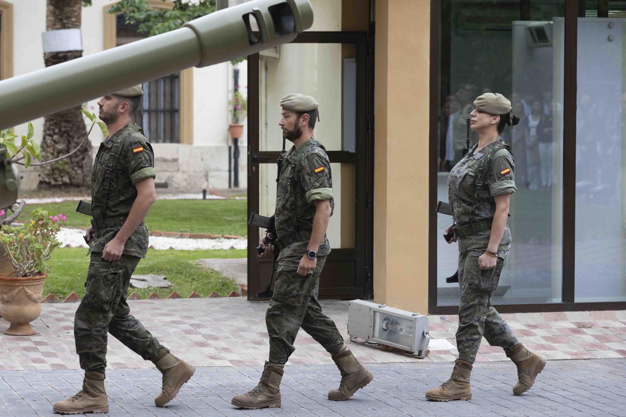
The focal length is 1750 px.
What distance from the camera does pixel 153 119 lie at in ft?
158

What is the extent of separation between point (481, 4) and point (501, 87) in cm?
81

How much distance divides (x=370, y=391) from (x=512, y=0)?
602cm

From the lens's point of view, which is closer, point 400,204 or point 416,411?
point 416,411

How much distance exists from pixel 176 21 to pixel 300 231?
63.6 ft

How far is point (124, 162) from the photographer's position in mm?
10031

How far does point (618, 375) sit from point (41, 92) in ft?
29.8

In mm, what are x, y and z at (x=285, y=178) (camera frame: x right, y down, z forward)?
(-168, -185, 10875)

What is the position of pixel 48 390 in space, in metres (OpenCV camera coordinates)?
(-1.65, 1.14, 10.95)

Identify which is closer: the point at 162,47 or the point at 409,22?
the point at 162,47

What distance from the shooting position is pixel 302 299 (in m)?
10.6

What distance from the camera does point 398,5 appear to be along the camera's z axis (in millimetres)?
15219

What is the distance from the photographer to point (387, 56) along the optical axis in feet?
50.0

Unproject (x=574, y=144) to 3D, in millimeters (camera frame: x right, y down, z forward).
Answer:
(2456, -605, 16437)

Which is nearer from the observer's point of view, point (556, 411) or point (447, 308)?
point (556, 411)

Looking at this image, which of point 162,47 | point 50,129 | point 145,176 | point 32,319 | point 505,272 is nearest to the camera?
point 162,47

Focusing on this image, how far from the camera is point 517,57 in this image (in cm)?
1659

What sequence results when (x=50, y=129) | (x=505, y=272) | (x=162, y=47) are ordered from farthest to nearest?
(x=50, y=129) > (x=505, y=272) > (x=162, y=47)

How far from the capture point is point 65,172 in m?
40.4

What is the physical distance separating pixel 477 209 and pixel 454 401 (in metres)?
1.24

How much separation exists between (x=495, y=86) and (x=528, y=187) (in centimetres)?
103

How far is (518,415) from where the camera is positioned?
34.1 ft

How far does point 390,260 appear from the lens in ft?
50.7
